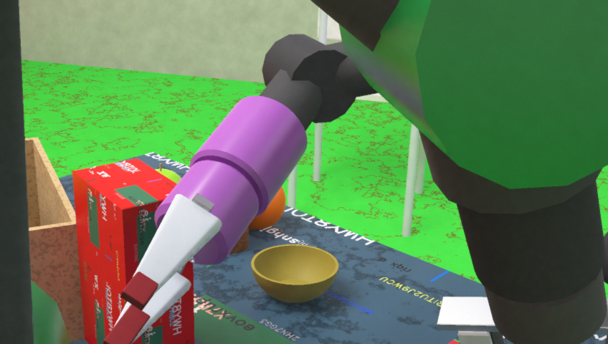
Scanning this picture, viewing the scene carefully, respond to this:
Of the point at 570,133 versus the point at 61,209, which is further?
the point at 61,209

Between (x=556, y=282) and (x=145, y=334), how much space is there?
405 mm

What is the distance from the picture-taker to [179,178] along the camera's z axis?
1.028 meters

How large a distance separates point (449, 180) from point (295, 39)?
1.125 ft

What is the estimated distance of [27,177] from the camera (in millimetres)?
940

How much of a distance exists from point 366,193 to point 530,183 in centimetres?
258.3

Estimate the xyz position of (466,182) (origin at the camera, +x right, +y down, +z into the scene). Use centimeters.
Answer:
(6.8, 0.4, 33.6)

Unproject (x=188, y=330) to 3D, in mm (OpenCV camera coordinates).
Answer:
(-102, 139, 701)

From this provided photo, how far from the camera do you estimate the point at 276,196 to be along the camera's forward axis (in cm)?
97.3

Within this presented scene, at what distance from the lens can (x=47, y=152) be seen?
3.162m

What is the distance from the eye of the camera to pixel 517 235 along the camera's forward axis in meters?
0.352

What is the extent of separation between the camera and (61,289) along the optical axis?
73.1cm

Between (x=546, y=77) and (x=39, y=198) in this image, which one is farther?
(x=39, y=198)

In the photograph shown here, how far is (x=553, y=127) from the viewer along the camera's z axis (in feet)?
0.934

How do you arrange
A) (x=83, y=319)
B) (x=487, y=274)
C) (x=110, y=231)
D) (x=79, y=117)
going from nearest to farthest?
(x=487, y=274) < (x=110, y=231) < (x=83, y=319) < (x=79, y=117)

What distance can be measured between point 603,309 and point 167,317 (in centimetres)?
39.3

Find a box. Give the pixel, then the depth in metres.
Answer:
[121, 246], 0.639 metres

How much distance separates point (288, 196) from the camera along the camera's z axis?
8.509ft
